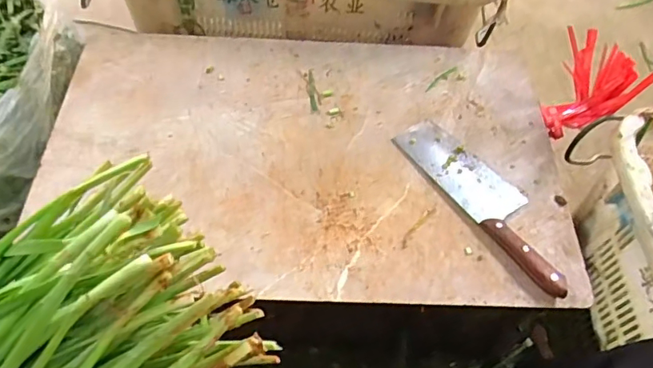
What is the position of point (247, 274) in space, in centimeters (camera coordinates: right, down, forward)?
(-9.0, 10.3, 58.6)

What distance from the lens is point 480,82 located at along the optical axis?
756mm

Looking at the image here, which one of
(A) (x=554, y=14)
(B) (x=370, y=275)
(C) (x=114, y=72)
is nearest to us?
(B) (x=370, y=275)

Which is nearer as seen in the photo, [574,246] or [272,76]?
[574,246]

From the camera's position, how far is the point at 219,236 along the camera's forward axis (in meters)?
0.613

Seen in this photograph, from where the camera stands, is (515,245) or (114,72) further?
(114,72)

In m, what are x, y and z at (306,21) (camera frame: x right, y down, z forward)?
(-0.033, -0.274, 0.862)

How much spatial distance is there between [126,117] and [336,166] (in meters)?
0.293

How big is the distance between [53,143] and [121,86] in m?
0.121

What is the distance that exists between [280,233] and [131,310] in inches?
14.43

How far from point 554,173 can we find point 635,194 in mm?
101

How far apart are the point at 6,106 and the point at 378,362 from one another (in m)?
0.668

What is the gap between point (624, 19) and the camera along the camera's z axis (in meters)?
1.239

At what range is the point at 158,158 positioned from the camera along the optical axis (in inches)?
26.20

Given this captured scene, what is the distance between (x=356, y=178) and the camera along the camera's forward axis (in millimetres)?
662

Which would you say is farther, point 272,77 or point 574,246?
point 272,77

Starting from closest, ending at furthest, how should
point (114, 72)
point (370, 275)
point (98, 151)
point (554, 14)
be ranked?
point (370, 275), point (98, 151), point (114, 72), point (554, 14)

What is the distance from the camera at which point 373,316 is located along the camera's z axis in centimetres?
79.2

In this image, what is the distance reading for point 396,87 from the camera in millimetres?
747

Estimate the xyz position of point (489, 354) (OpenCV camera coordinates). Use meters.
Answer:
(0.259, 0.271, 0.816)

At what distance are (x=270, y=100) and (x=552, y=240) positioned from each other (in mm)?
412

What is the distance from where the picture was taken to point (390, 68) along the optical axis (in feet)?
2.502

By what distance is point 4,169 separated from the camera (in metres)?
0.761
